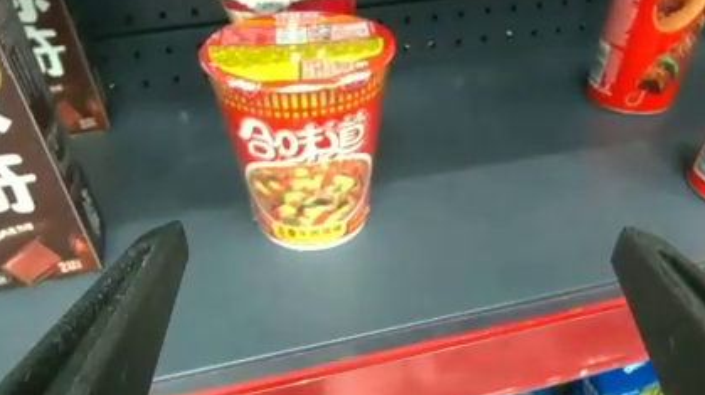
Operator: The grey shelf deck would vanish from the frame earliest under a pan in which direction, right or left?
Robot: left
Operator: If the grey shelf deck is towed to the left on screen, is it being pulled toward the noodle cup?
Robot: yes
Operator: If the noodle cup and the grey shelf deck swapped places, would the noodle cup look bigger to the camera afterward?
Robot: no
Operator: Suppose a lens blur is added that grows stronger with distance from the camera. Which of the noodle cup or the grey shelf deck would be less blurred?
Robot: the noodle cup
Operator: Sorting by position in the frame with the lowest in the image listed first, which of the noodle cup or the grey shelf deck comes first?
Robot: the grey shelf deck
